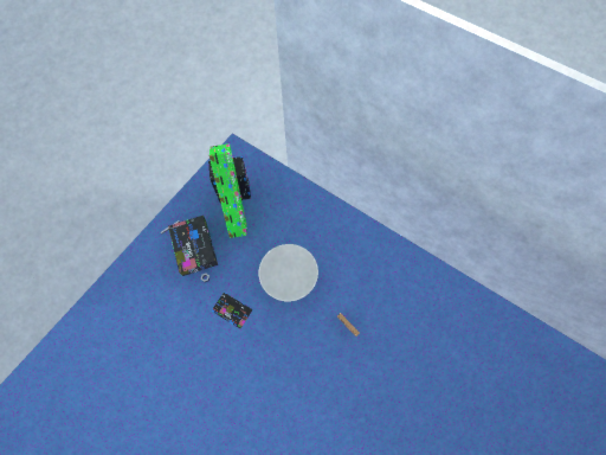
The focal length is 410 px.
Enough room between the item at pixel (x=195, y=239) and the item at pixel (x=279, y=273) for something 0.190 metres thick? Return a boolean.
false

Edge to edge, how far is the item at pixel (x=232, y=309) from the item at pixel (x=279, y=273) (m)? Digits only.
0.060

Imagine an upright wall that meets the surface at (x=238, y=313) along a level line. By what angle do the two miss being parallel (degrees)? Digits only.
90

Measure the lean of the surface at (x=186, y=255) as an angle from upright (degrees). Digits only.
90

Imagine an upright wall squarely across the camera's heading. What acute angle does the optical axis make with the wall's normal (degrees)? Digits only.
67

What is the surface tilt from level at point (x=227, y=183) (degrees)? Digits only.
59

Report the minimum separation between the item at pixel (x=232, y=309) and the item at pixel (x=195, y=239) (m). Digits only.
0.074

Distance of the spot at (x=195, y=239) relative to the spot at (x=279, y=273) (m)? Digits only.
0.228

